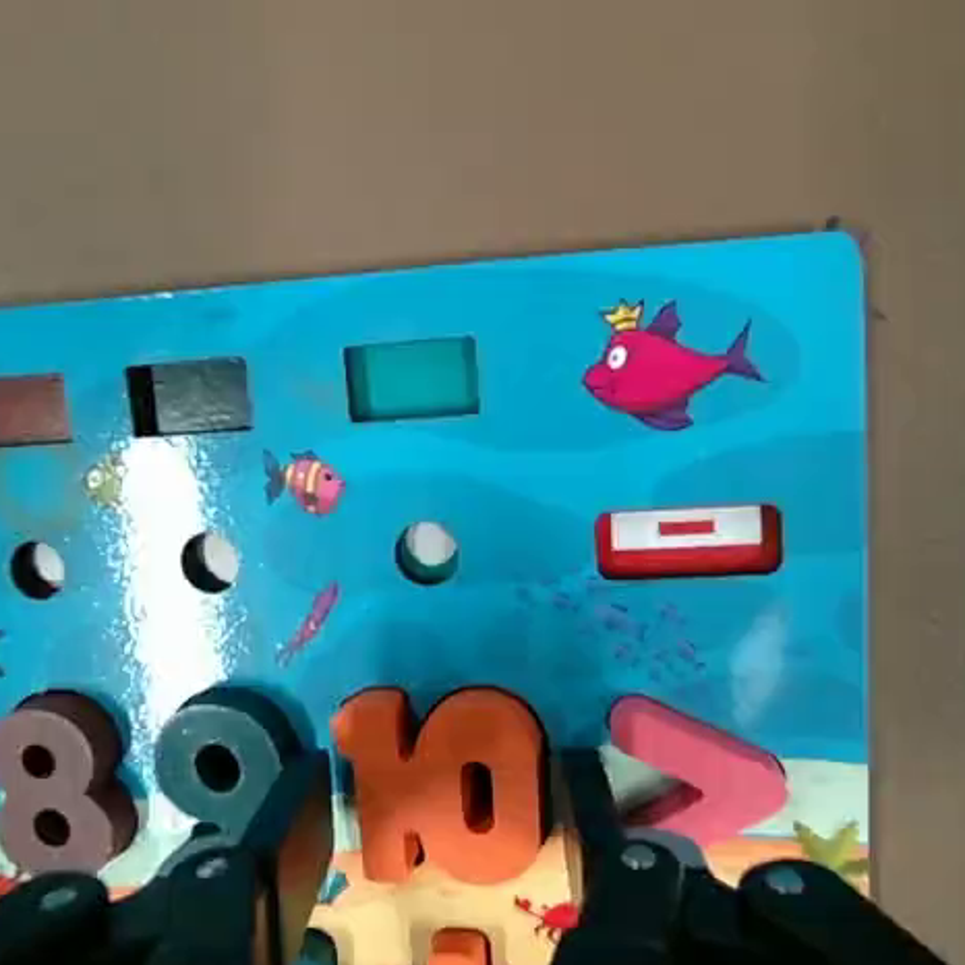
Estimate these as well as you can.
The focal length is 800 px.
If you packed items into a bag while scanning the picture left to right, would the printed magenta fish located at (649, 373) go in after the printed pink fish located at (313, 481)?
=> yes
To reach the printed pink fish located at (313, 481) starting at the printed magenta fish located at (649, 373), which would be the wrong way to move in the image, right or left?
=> right
